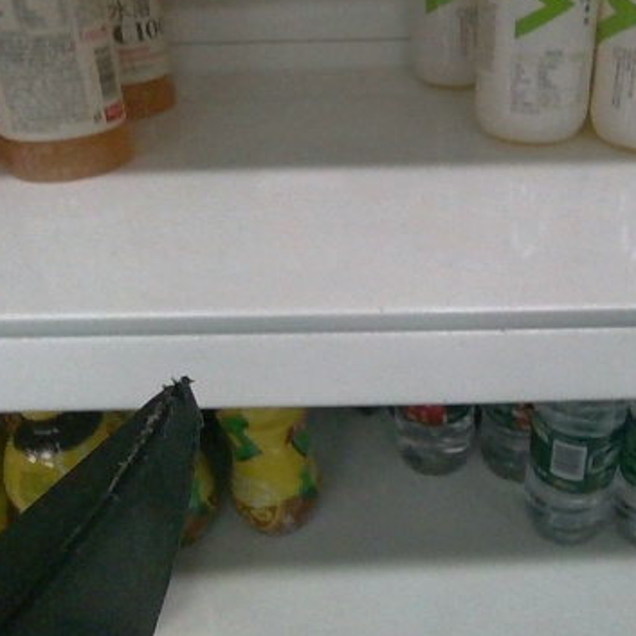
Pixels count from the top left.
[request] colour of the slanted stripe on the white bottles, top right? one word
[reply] Green
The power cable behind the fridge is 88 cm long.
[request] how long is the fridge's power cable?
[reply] The power cable is 88 cm long.
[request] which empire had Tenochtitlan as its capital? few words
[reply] The Aztec Empire
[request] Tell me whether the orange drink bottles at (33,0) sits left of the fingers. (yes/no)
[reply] Yes
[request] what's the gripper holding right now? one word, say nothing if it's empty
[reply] Nothing
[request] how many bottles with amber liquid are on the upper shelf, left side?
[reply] There are two of them.
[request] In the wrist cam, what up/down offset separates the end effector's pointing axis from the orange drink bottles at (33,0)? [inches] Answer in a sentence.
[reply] To bring the jaws onto the orange drink bottles at (33,0) vertically in the wrist view, the gripper should travel 0.1 in up.
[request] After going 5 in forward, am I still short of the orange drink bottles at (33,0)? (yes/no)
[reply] Yes
